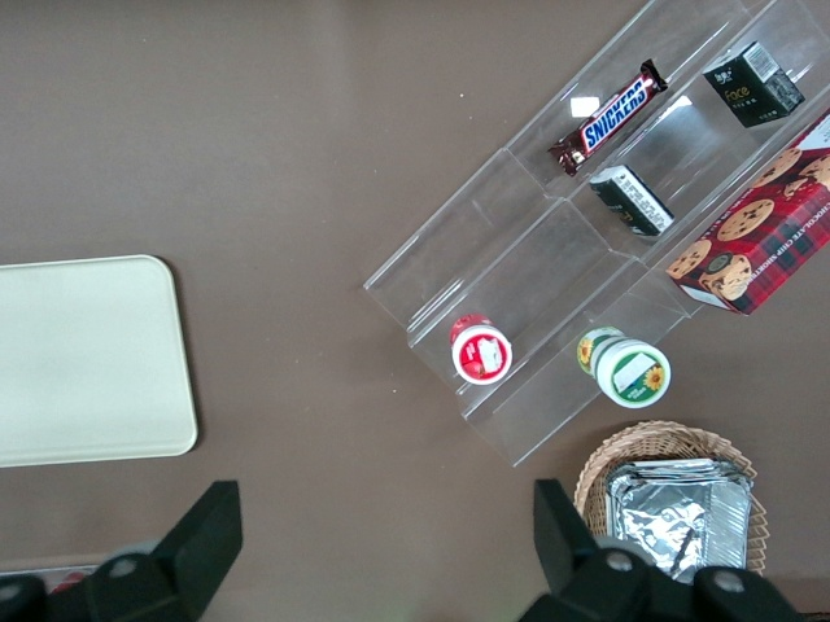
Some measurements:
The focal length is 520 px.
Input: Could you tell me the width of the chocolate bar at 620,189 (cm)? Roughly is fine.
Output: Roughly 4 cm
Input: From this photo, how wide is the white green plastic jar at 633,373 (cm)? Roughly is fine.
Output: Roughly 5 cm
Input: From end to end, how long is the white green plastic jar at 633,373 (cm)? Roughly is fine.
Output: Roughly 8 cm
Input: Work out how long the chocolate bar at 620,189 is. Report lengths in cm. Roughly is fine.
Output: Roughly 8 cm
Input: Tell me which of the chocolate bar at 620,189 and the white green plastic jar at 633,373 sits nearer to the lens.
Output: The white green plastic jar
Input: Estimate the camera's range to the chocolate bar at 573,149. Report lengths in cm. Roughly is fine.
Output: Roughly 50 cm
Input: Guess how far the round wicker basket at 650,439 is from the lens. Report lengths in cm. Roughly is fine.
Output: Roughly 63 cm
